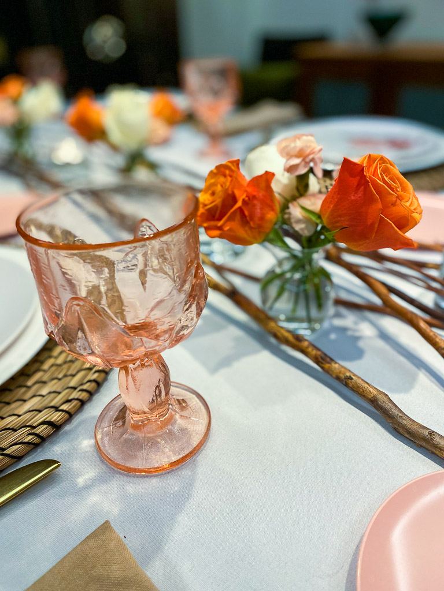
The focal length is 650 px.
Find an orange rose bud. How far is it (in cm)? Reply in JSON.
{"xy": [371, 205], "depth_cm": 37.1}
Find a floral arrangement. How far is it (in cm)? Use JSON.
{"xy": [306, 217], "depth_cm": 41.9}
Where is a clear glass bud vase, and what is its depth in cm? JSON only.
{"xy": [298, 291], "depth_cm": 46.9}
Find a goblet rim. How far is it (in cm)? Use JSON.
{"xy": [99, 245], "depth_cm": 32.0}
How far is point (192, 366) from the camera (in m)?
0.454
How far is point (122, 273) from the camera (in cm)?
33.8
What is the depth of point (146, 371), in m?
0.374
